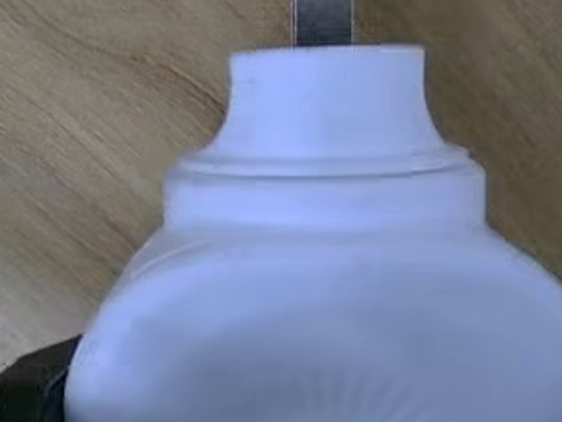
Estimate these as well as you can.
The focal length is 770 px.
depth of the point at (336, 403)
The point at (336, 403) sits about 75 millimeters away.

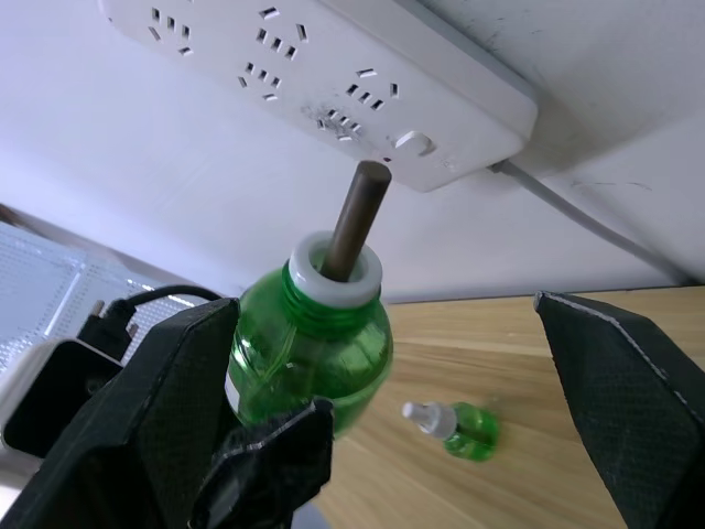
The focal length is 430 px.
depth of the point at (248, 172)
The point at (248, 172) sits about 402 millimeters away.

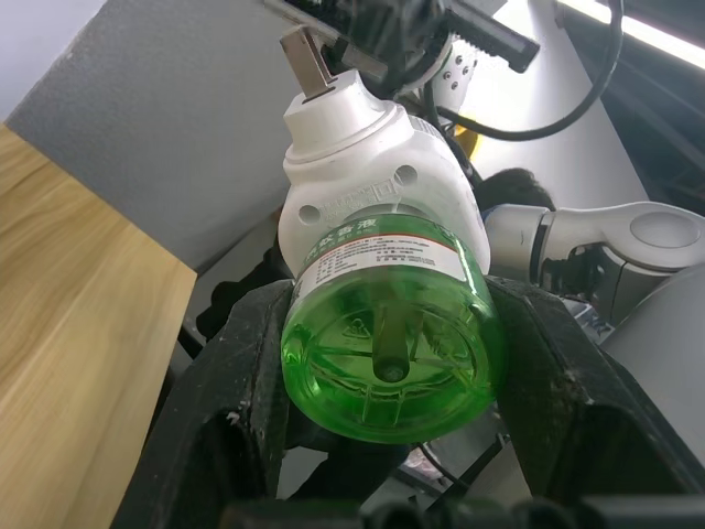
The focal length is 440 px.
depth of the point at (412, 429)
The point at (412, 429) sits about 89 millimeters away.

